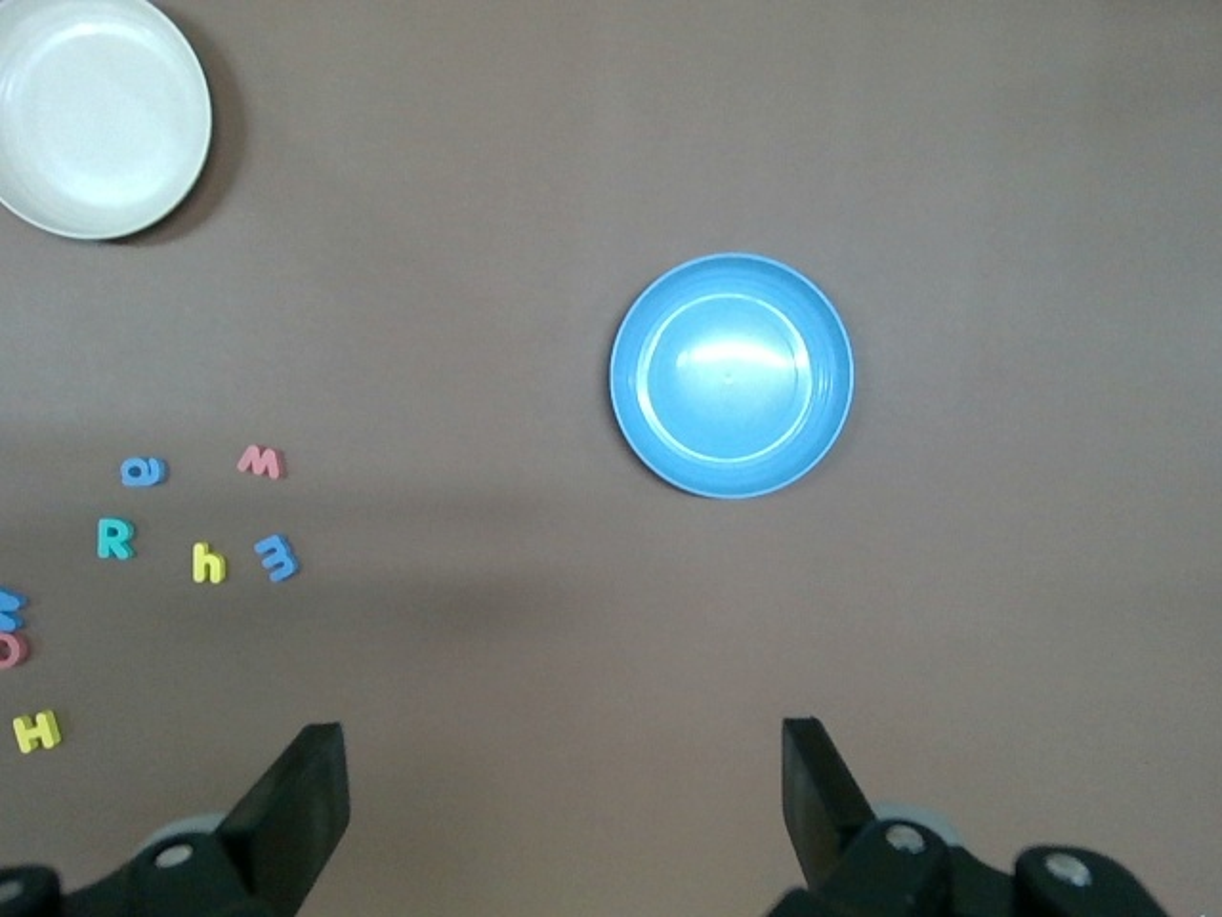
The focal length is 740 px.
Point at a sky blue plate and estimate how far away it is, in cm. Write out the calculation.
Location: (732, 354)
Endpoints: (610, 376), (852, 376)
Size in pixels = 852 - 610 = 242 px
True size ~ 19.6 cm
Depth = focal length * true size / size in pixels = 740 * 19.6 / 242 = 59.9 cm
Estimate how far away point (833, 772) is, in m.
0.12
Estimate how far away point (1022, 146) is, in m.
0.60
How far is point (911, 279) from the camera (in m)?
0.61
